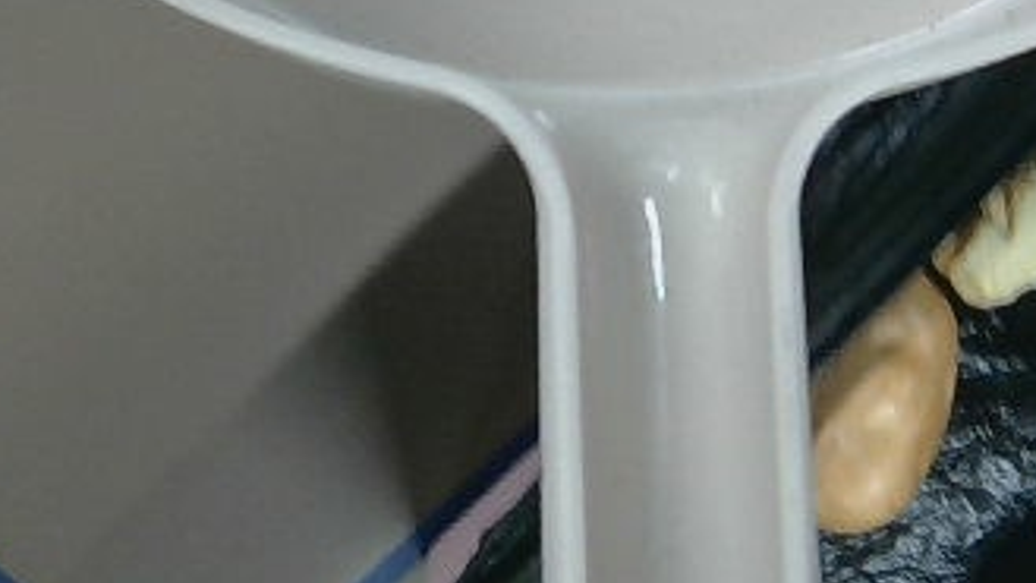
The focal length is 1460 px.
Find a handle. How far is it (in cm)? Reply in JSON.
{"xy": [681, 549], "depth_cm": 16.2}
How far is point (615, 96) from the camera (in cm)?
18.4
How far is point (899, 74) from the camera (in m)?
0.196
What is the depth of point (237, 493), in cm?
48.1
